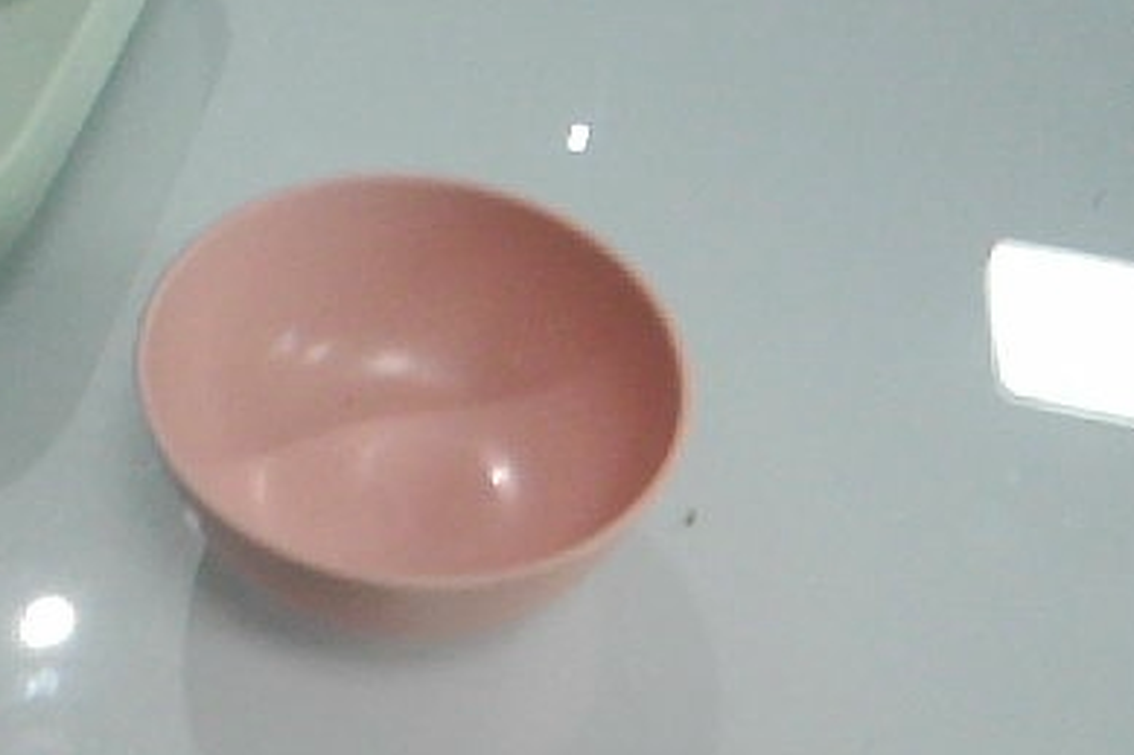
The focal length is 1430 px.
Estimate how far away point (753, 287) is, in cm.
47.2
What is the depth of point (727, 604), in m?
0.389
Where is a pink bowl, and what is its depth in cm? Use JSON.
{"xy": [412, 389], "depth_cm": 40.8}
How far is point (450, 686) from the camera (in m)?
0.364
